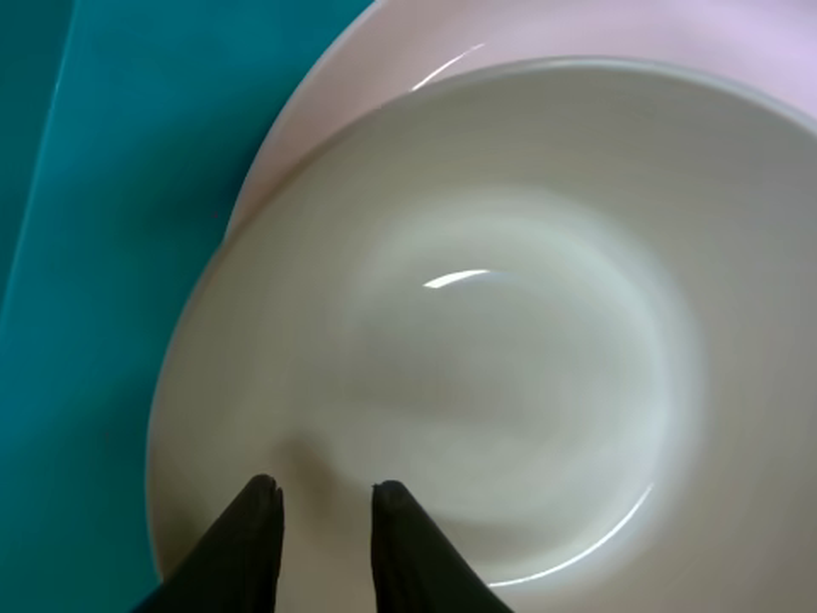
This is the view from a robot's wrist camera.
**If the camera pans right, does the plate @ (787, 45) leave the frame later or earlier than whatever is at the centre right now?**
later

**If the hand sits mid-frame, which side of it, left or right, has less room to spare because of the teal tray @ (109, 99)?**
left

